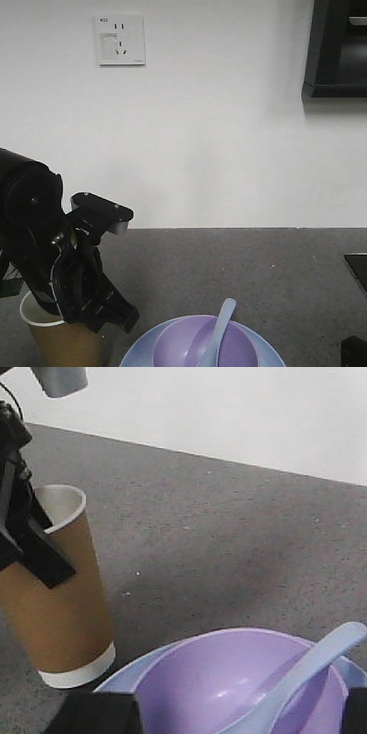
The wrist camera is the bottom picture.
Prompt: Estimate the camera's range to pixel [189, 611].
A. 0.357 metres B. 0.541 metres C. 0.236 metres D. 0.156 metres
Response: B.

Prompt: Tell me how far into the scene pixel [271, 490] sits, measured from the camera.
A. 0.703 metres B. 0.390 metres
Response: A.

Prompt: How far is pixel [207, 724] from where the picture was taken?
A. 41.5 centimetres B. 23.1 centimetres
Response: A.

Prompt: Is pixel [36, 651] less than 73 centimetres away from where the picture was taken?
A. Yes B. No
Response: A.

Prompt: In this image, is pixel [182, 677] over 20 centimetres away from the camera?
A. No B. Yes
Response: B.

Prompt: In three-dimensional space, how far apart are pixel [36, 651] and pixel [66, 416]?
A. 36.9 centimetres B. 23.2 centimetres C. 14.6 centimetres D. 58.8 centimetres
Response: D.

